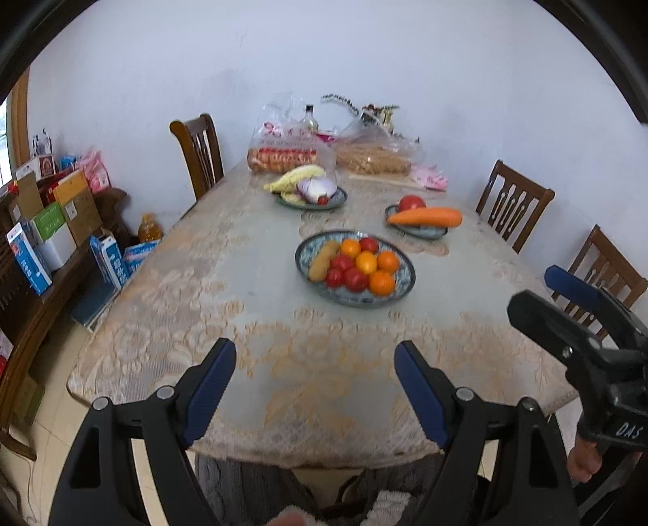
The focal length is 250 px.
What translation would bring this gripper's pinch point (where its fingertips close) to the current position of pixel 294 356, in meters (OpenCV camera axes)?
(-0.019, 0.047, 0.114)

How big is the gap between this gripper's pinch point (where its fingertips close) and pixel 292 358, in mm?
123

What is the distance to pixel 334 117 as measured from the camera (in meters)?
1.10

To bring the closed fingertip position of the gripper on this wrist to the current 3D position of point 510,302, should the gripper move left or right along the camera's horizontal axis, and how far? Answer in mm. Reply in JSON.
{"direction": "right", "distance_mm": 92}

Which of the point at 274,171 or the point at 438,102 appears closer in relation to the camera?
the point at 274,171

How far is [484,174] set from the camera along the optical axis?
4.146 feet

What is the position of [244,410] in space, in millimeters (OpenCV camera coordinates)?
(-62, 119, 193)

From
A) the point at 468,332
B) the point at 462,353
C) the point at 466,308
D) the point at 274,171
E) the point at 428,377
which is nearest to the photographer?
the point at 428,377

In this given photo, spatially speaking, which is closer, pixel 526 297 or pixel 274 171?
pixel 526 297

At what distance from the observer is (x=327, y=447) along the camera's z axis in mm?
173

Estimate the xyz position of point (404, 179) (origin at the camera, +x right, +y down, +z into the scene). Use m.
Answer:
(0.322, -0.341, 0.783)

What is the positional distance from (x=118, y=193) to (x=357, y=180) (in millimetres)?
1508

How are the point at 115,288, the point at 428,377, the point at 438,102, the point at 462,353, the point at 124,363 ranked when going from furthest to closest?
the point at 115,288
the point at 438,102
the point at 462,353
the point at 124,363
the point at 428,377

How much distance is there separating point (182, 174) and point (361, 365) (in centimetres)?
149.5

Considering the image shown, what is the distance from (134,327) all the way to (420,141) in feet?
4.96

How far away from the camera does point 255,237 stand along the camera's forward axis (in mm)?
414

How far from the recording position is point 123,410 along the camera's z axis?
0.188 ft

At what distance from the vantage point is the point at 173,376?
0.21 m

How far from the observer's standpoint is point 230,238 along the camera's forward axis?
405 mm

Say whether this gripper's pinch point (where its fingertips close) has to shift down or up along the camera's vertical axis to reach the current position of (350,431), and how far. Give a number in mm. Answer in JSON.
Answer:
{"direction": "down", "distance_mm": 101}

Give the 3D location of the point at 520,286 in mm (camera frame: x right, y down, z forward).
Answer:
(426, 20, 377)

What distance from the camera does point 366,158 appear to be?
744mm

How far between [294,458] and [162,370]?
0.512 feet

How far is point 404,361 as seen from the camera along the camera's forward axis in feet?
0.32

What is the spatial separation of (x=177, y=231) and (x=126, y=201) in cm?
143.6

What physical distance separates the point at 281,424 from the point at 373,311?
17.6 cm

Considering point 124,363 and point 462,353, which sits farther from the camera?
point 462,353
